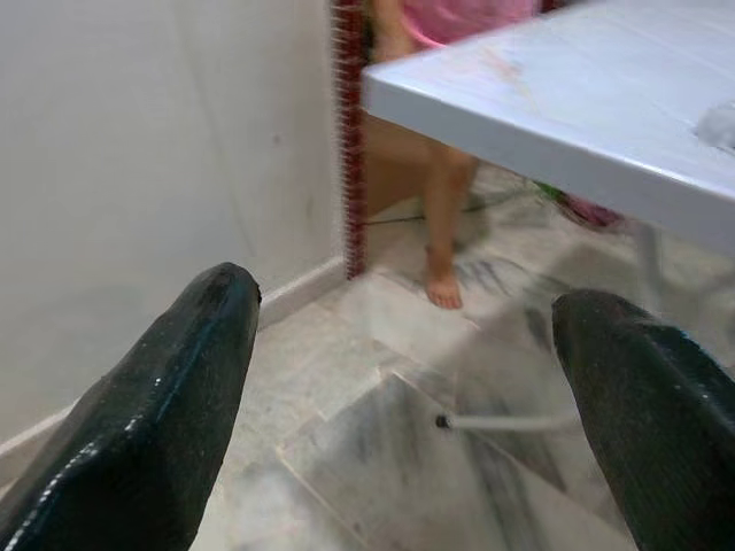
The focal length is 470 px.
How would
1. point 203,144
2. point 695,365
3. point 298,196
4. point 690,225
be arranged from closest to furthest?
point 695,365 → point 690,225 → point 203,144 → point 298,196

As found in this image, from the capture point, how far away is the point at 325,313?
1.208m

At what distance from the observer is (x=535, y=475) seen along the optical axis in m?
0.887

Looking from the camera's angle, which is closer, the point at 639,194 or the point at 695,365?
the point at 695,365

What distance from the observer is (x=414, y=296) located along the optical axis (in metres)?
1.263

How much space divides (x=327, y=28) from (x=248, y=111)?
0.765ft

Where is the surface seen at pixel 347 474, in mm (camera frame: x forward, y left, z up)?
(892, 41, -389)

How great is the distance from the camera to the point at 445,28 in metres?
0.881

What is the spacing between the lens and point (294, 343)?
113.4 centimetres

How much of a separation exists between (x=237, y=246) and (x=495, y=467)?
69.6 centimetres

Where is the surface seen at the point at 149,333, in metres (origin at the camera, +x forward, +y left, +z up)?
(0.073, 0.035, -0.010)

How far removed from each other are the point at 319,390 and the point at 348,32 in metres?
0.752

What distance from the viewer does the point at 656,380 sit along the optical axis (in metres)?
0.068

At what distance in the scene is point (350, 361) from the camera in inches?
43.03

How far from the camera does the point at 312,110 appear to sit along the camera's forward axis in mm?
975

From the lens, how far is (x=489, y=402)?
3.310 feet

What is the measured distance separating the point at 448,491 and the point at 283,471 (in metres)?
0.318

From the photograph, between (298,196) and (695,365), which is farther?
(298,196)

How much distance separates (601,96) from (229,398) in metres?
0.426

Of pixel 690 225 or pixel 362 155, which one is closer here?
pixel 690 225

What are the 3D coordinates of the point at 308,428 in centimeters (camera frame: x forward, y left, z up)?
(96.3, 12.5, -32.4)

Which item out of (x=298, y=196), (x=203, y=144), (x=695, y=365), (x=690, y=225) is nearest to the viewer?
(x=695, y=365)
